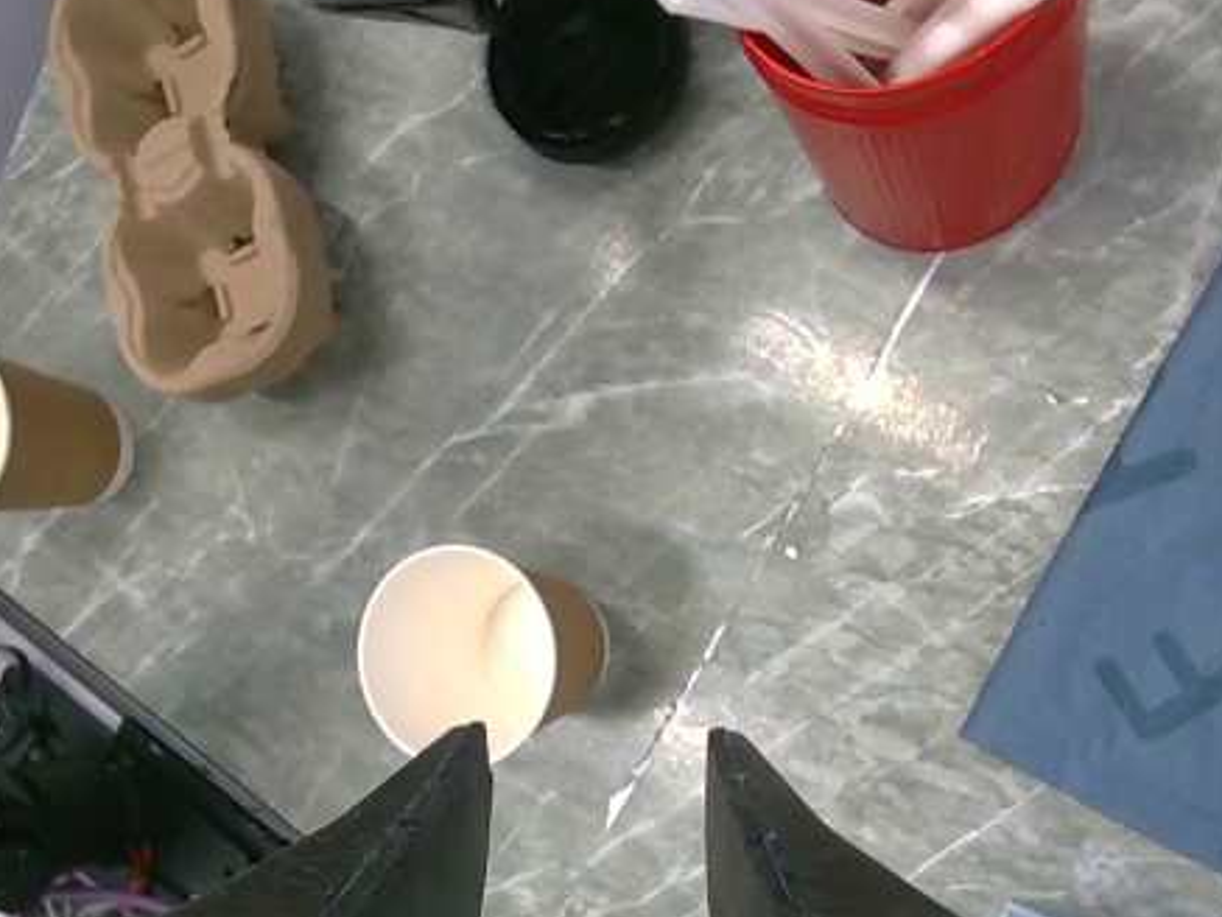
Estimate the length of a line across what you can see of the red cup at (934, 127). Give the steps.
Physical size: about 10.1 cm
Opposite edges: (805, 149), (1081, 103)
Size in the image = sqrt((1081 - 805)^2 + (149 - 103)^2) = 280 px
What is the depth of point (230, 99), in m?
0.51
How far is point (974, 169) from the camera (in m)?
0.37
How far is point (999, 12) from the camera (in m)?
0.30
